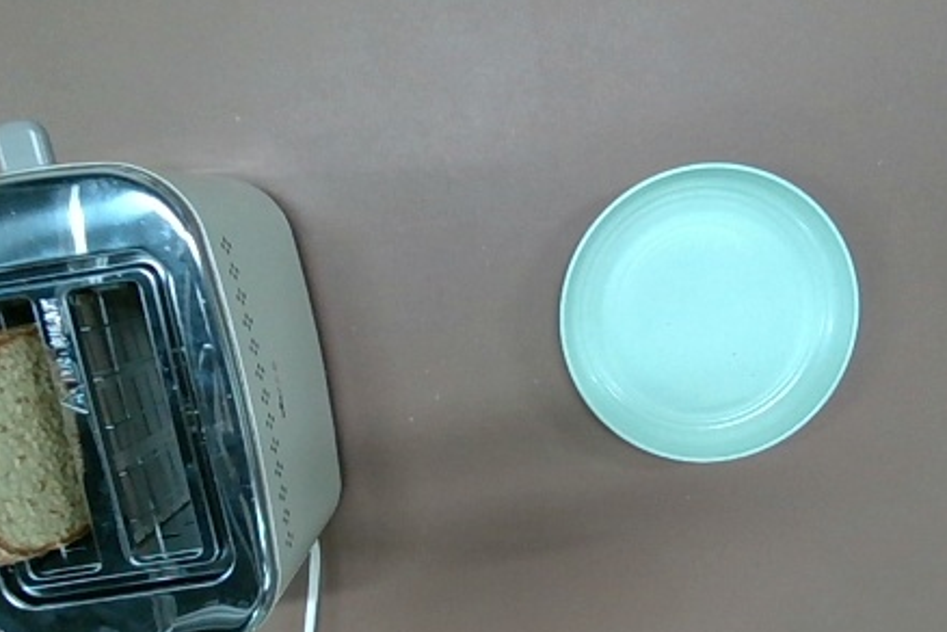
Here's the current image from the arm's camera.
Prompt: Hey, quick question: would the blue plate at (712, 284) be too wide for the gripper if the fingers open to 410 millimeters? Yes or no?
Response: no

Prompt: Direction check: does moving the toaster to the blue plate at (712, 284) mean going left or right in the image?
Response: right

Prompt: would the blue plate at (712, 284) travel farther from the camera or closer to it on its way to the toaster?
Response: closer

